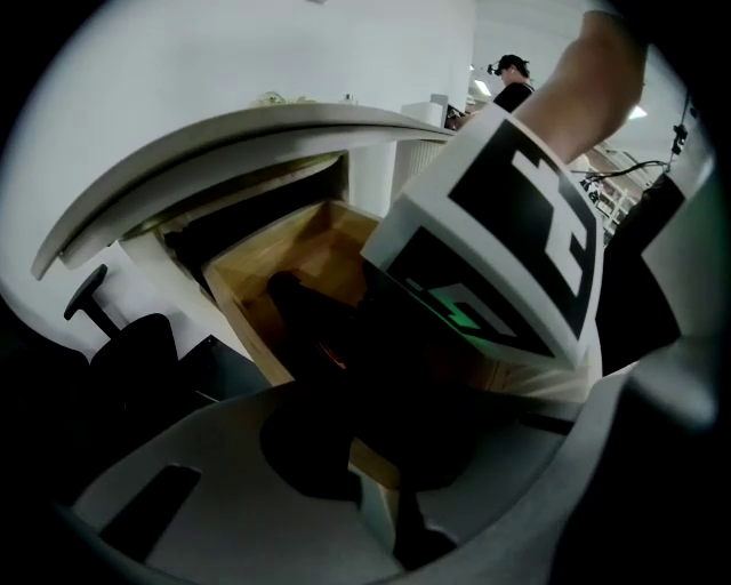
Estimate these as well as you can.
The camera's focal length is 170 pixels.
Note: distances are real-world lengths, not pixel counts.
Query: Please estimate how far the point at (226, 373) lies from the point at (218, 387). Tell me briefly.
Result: My estimate is 11.2 centimetres.
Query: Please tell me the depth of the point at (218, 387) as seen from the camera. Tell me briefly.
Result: 78.8 centimetres or so.
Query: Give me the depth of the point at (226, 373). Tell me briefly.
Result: 83.9 centimetres from the camera.
